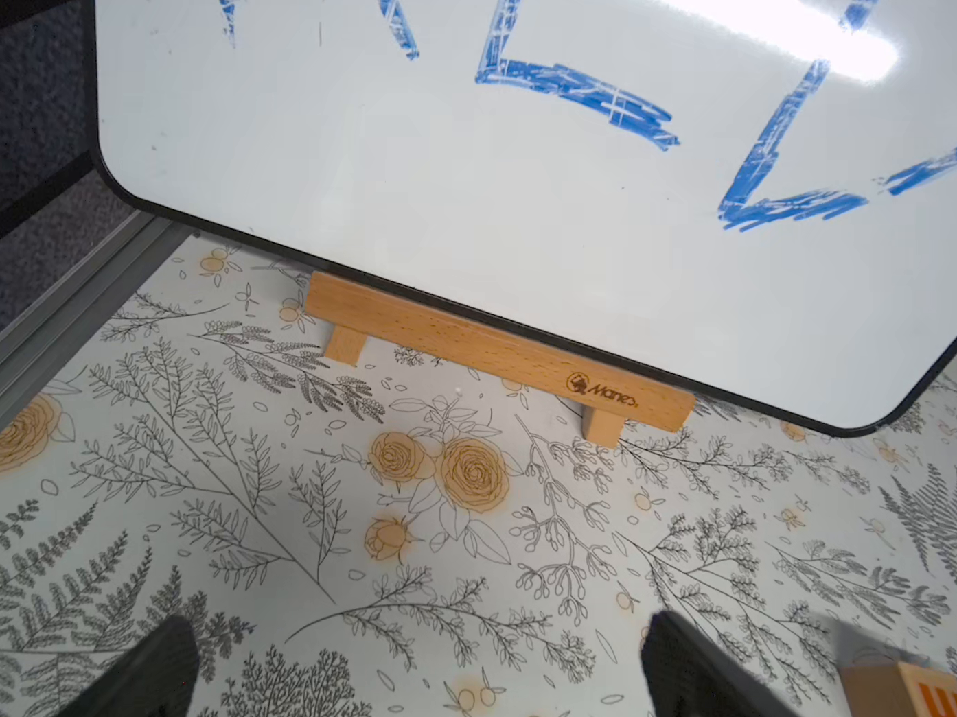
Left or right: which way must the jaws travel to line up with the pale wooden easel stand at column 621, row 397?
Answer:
Right.
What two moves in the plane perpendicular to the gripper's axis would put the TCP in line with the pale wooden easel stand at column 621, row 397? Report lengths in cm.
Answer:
10.1 centimetres right and 2.4 centimetres down.
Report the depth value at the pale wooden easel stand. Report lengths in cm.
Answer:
About 22.5 centimetres.
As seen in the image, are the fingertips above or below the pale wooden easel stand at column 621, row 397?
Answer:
Below.
